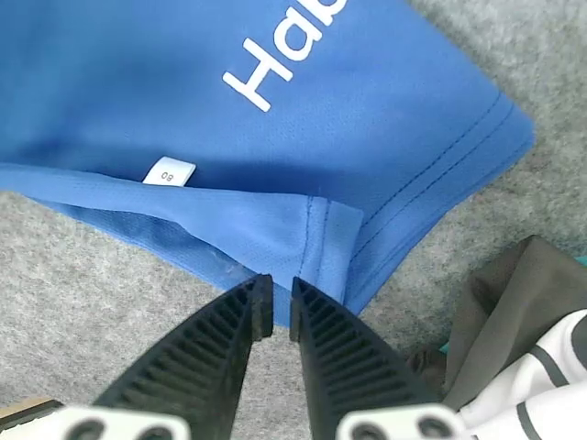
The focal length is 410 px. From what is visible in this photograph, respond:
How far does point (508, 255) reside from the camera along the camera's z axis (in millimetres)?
174

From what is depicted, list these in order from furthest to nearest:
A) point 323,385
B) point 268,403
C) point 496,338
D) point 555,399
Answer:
point 268,403, point 496,338, point 555,399, point 323,385

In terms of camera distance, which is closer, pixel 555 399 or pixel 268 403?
pixel 555 399

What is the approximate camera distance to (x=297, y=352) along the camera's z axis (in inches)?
8.69

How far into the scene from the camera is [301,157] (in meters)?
0.164

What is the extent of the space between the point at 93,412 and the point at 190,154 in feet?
0.373

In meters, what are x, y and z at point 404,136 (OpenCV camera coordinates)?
(0.038, -0.032, 0.156)

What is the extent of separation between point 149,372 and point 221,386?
0.015 metres

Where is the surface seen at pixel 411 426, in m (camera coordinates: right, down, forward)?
(0.019, 0.036, 0.072)

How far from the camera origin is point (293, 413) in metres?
0.245

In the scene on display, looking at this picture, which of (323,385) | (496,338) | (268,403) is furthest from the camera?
(268,403)

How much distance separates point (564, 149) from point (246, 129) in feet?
0.411

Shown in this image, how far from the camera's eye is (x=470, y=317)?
18.0cm

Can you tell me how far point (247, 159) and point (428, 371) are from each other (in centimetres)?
13.0

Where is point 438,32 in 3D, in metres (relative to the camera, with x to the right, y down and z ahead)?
(0.046, -0.064, 0.141)

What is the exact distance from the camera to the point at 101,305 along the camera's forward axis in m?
0.212

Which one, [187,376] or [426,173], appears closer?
[187,376]

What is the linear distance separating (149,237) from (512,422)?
0.159m

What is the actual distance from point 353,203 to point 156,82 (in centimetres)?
8.9

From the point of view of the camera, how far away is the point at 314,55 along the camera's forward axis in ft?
0.492

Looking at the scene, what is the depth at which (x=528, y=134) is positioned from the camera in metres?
0.148

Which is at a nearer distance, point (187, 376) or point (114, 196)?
point (187, 376)

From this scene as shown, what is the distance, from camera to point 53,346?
8.97 inches
